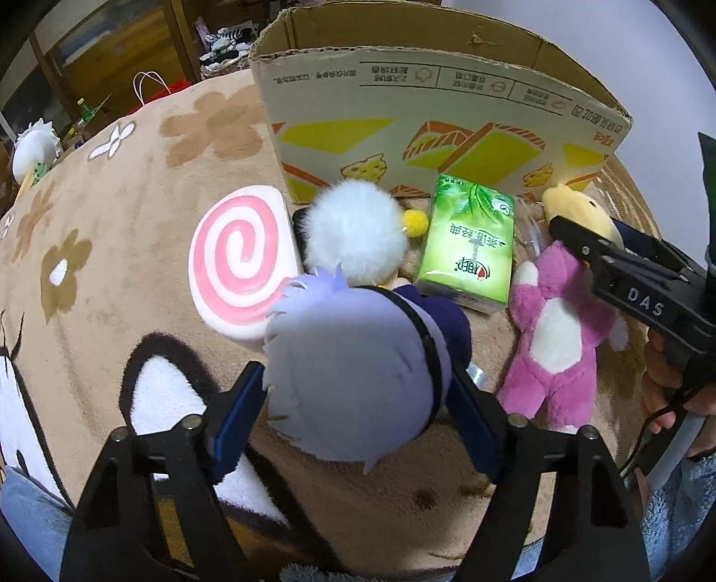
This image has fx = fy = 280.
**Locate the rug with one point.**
(134,223)

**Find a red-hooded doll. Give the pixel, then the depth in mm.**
not in this picture

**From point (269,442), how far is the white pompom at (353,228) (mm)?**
120 mm

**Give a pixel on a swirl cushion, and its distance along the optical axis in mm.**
(241,264), 109 mm

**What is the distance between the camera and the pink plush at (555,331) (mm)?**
120 mm

